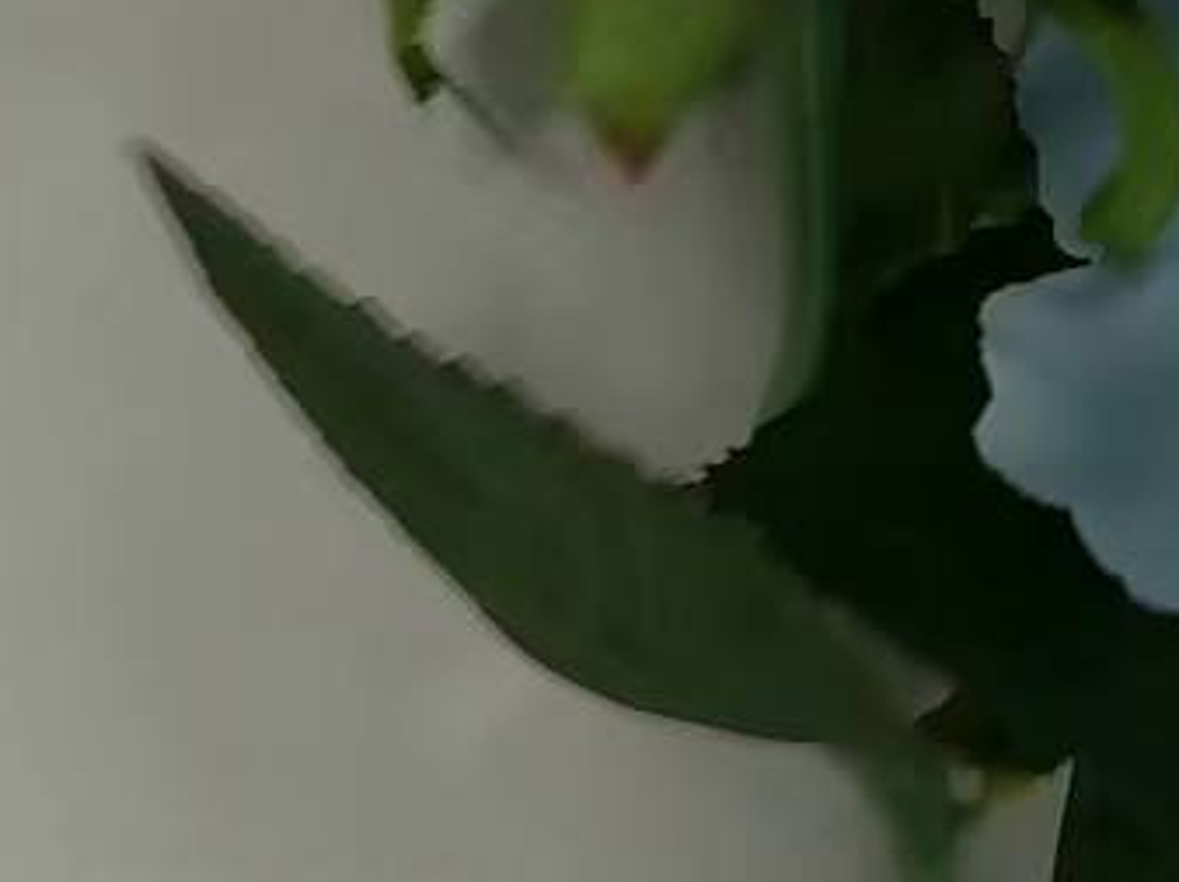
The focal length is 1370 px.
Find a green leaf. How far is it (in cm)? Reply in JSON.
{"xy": [601, 535], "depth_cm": 12.6}
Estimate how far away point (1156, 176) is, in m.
0.100
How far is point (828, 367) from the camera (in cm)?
12.6
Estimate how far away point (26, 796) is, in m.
0.129
